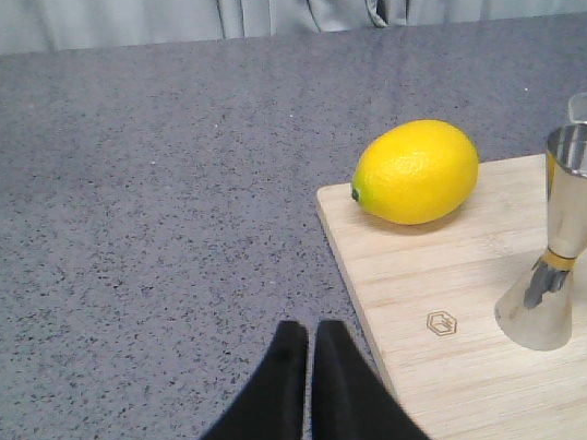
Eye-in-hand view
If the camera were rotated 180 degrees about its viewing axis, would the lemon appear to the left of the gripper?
yes
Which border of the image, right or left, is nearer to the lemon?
right
